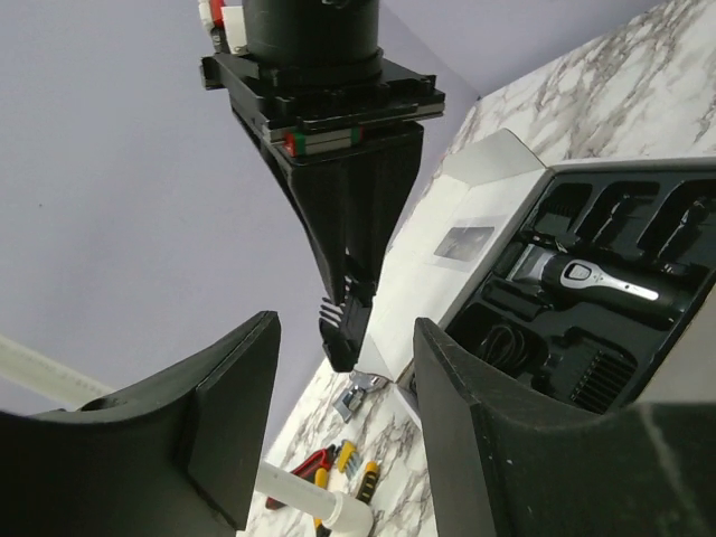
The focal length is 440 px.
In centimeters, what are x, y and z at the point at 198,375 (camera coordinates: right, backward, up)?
(-3.4, -9.1, -2.1)

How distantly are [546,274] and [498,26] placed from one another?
0.557m

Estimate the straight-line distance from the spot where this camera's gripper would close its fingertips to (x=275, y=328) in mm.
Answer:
22

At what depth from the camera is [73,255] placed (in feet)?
2.098

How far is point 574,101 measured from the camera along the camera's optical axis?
570 millimetres

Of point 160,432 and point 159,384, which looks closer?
point 160,432

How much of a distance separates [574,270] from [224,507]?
314 mm

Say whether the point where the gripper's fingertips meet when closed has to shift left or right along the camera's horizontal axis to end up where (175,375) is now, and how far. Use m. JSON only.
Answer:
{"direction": "left", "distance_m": 0.033}

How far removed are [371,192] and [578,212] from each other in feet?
0.819

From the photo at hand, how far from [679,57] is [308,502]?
1.900 ft

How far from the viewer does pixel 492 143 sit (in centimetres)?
47.9

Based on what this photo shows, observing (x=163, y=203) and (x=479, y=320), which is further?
(x=163, y=203)

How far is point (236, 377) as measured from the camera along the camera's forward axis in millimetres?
100

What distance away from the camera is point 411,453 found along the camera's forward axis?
44.8 cm

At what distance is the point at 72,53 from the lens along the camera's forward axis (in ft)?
2.047

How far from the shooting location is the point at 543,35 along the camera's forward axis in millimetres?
690

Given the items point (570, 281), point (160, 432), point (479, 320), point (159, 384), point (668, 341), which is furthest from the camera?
point (479, 320)

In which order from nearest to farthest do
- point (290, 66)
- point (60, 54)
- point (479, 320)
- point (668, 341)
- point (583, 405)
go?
point (290, 66) < point (668, 341) < point (583, 405) < point (479, 320) < point (60, 54)

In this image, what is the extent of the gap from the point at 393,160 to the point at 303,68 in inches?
2.01

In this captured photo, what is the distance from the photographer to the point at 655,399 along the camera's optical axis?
9.11 inches

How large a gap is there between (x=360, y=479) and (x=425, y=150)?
24.09 inches

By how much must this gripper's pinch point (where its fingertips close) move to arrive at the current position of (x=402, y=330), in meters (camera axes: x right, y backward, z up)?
(0.056, -0.381, -0.050)

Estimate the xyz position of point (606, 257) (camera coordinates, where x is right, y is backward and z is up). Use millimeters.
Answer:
(181, -321, 12)

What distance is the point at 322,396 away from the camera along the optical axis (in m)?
0.695

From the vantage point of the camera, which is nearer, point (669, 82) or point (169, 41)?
point (669, 82)

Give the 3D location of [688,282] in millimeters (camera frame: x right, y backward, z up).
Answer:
(198, -262, -5)

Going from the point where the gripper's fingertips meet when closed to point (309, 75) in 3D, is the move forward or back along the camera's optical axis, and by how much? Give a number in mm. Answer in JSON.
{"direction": "forward", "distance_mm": 21}
